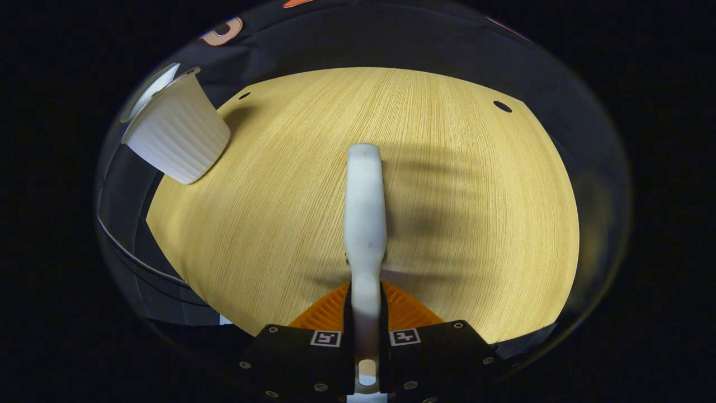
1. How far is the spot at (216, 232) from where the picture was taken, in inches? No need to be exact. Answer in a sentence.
The spot at (216, 232) has a depth from the camera of 8 inches.
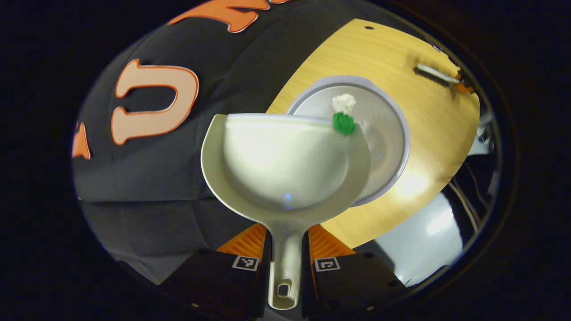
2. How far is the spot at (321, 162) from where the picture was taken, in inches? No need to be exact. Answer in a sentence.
The spot at (321, 162) has a depth from the camera of 7 inches.
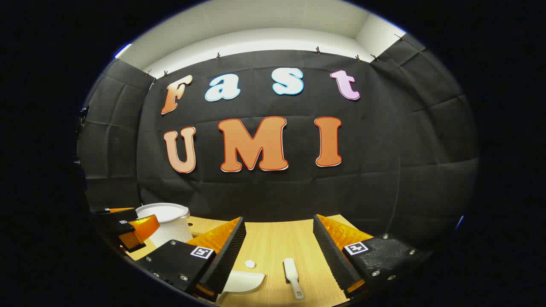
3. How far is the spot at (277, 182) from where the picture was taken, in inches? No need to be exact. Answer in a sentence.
The spot at (277, 182) has a depth from the camera of 26 inches.
